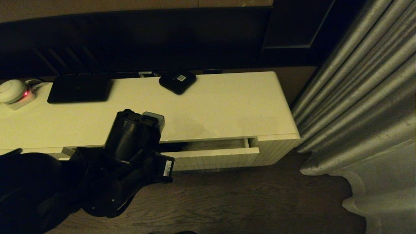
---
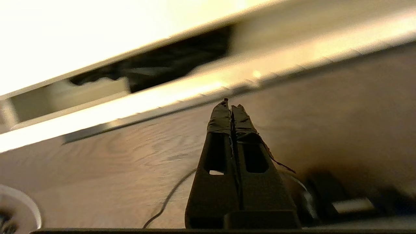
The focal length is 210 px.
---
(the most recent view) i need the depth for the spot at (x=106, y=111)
20.0cm
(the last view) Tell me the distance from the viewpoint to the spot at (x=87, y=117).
20.3cm
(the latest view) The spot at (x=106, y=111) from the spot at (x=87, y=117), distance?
2.1cm
